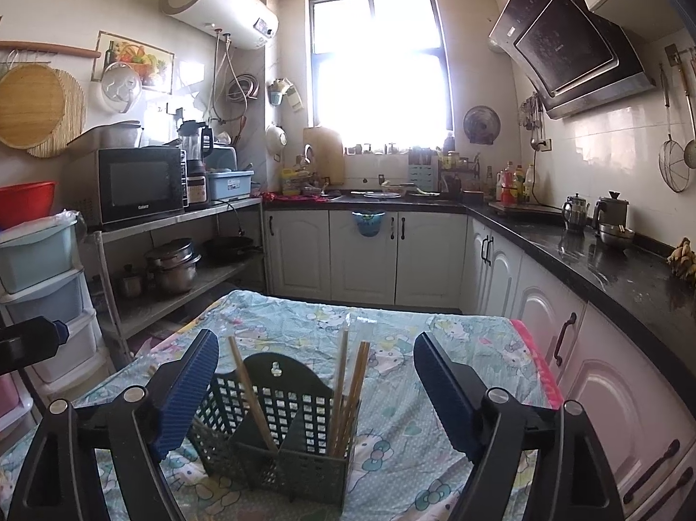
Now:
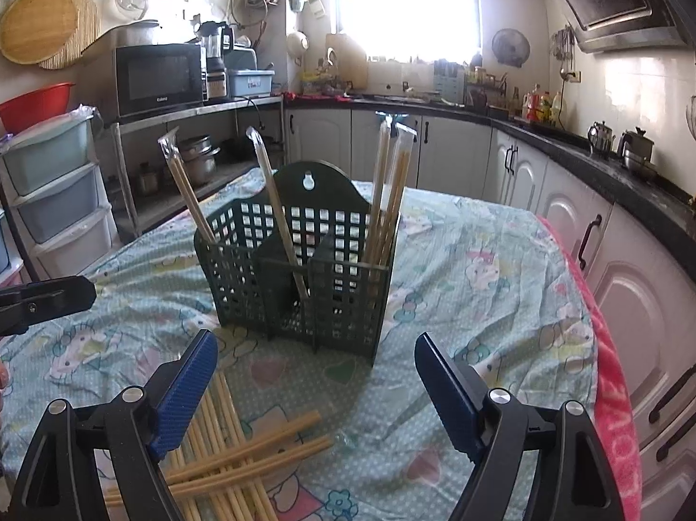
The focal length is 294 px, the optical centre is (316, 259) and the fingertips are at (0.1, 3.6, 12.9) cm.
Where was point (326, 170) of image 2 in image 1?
[291, 361]
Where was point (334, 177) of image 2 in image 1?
[298, 368]
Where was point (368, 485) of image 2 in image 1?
out of view
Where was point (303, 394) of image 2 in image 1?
out of view
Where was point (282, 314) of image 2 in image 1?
[260, 468]
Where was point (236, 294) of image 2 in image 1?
[219, 457]
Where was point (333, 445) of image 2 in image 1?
out of view
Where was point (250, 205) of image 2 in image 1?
[225, 380]
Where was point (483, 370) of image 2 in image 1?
[441, 511]
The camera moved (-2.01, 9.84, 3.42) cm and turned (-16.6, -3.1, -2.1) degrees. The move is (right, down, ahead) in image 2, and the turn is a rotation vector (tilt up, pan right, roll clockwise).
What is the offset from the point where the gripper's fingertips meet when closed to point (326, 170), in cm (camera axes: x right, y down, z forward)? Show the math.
Same point in image 1: (291, 361)
Lens distortion: too large to triangulate
Estimated depth ~ 25.8 cm
Right of the camera ~ 0.9 cm
Down from the camera ~ -8.1 cm
Offset = (right, down, depth) - fingertips = (0.9, -8.1, 25.8) - (0.1, 3.6, 12.9) = (0.8, -11.7, 12.9) cm
Between the fingers? no
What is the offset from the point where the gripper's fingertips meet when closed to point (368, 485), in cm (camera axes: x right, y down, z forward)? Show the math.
Same point in image 1: out of view, so can't triangulate
Estimated depth ~ 15.9 cm
Right of the camera ~ 3.7 cm
Down from the camera ~ 16.0 cm
Offset = (right, down, depth) - fingertips = (3.7, 16.0, 15.9) - (0.1, 3.6, 12.9) = (3.6, 12.4, 3.0) cm
Between the fingers? no
